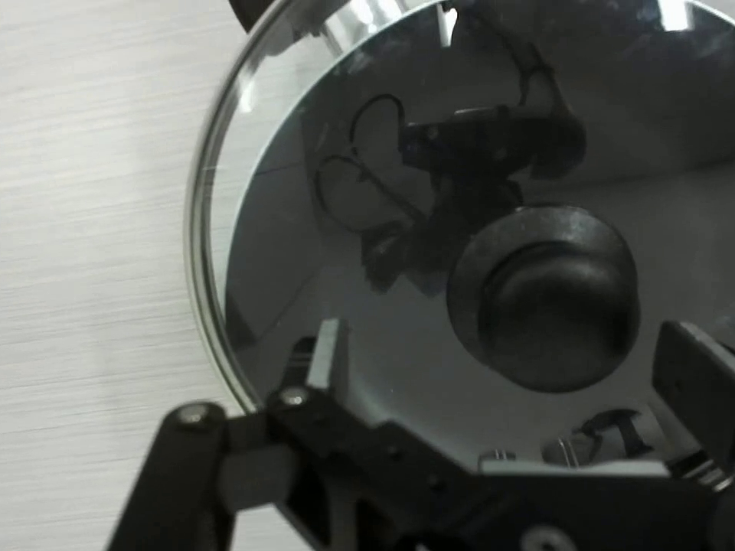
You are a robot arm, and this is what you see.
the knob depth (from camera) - 15.8 cm
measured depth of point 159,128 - 33.5 cm
